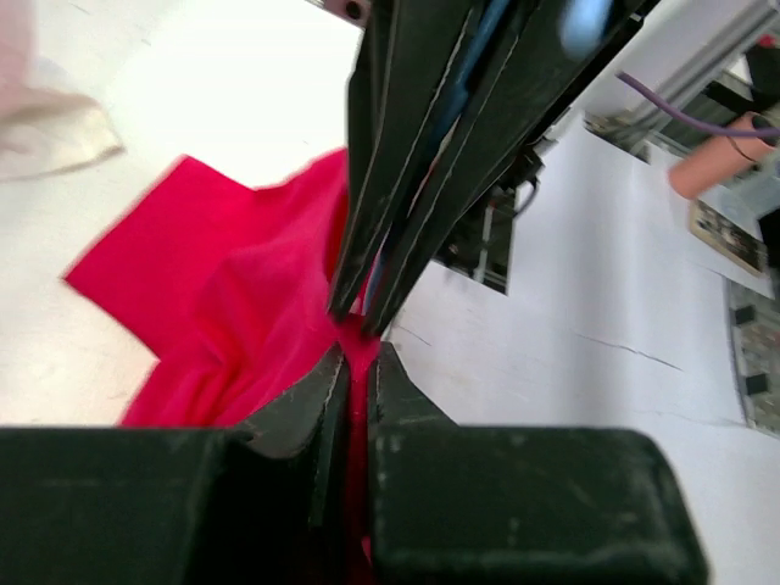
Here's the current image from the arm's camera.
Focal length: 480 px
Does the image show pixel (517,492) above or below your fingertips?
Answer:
below
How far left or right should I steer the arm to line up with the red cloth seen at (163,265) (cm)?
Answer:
18.3 left
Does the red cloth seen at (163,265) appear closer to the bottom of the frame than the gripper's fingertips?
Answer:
no
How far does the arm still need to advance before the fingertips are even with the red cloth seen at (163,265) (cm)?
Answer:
19.8
